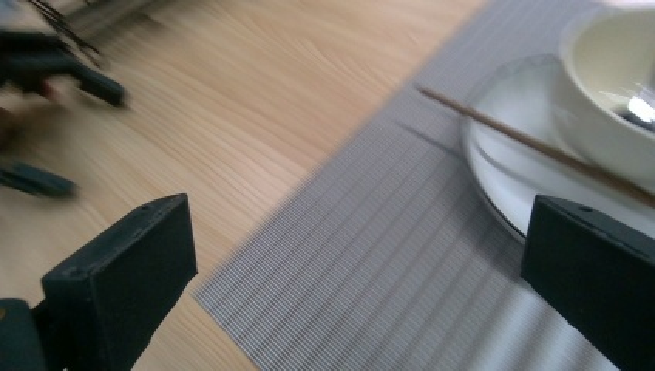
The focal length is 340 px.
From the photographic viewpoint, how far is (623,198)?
21.1cm

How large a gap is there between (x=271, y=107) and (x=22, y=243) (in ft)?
0.687

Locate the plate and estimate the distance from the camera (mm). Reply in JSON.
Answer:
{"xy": [501, 186], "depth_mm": 222}

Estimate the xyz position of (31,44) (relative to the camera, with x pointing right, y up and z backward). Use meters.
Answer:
(-0.235, 0.112, -0.266)

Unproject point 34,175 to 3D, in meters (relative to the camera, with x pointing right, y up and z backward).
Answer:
(-0.211, 0.007, -0.240)

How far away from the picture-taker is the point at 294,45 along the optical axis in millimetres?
337

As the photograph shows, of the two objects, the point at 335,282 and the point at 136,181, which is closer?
the point at 335,282

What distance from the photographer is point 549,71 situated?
249 mm

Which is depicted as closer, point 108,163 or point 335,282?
point 335,282

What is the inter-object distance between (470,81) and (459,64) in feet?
0.078

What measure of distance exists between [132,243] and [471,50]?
1.085 feet

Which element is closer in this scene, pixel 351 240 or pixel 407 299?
pixel 407 299

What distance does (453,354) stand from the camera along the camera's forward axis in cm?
17.9

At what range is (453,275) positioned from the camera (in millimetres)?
202

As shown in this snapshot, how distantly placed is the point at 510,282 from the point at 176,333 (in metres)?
0.200

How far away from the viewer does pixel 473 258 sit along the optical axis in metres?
0.206

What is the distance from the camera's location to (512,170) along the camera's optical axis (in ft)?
0.751

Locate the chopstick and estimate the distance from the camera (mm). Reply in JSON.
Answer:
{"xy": [524, 139], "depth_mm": 212}

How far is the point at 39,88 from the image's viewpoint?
0.885ft
